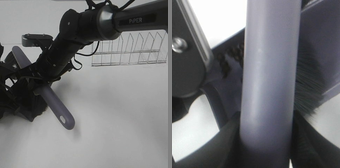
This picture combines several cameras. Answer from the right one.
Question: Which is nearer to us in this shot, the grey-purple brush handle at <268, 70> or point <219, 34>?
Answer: the grey-purple brush handle at <268, 70>

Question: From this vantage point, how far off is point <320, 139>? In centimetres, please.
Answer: around 8.1 centimetres

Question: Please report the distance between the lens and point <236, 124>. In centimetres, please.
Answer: around 9.7 centimetres

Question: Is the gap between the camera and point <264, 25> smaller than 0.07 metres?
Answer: nope

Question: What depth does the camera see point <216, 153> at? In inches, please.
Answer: around 2.8 inches

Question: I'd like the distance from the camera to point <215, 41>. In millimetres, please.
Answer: around 245 millimetres

